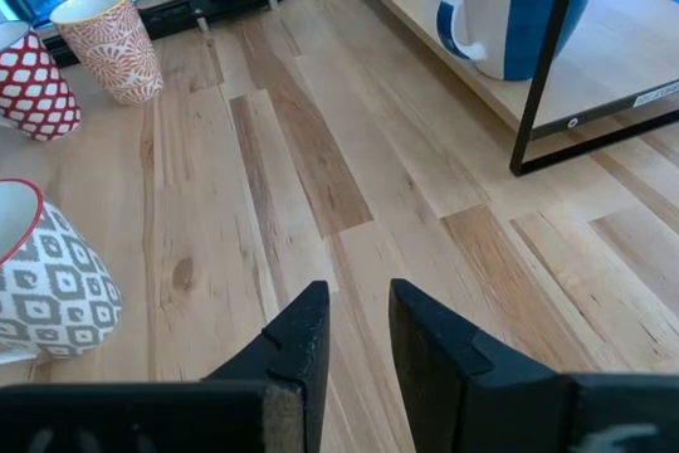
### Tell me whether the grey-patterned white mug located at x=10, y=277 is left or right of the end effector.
Left, no doubt.

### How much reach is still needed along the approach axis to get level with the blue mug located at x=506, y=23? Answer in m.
The blue mug located at x=506, y=23: 0.213 metres.

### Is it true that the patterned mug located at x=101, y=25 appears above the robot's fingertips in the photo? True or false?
True.

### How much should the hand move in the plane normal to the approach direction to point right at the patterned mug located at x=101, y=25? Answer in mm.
The sideways and vertical offset from the gripper's axis to the patterned mug located at x=101, y=25 is 237 millimetres left and 103 millimetres up.

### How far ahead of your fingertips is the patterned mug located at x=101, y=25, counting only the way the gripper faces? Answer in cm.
36.1 centimetres ahead.

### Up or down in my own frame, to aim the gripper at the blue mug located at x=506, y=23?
To aim directly at the blue mug located at x=506, y=23, the end effector must shift, in its own frame, up.

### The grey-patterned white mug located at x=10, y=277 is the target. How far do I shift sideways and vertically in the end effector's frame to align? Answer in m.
It's 0.174 metres left and 0.043 metres down in the gripper's frame.

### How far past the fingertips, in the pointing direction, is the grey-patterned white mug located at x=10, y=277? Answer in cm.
9.3 centimetres.

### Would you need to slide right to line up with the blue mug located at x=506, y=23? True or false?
True.

